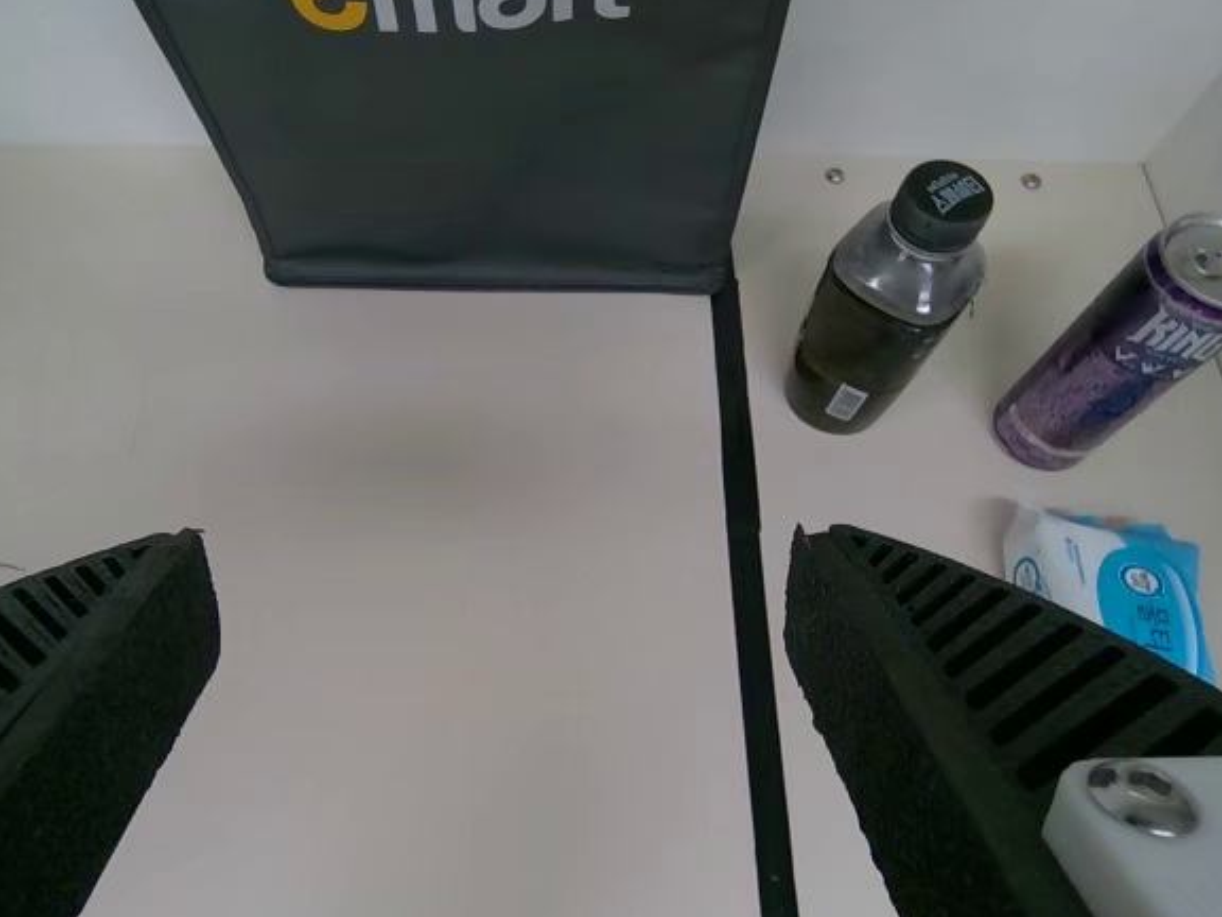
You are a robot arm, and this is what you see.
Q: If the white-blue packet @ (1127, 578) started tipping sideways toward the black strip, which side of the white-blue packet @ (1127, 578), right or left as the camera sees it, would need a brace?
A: left
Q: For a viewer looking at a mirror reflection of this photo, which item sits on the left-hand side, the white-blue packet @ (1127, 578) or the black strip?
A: the white-blue packet
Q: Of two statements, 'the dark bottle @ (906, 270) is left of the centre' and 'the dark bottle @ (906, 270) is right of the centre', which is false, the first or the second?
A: the first
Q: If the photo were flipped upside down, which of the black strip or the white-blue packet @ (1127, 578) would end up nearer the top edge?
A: the white-blue packet
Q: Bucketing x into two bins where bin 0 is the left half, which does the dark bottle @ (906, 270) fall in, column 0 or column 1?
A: column 1
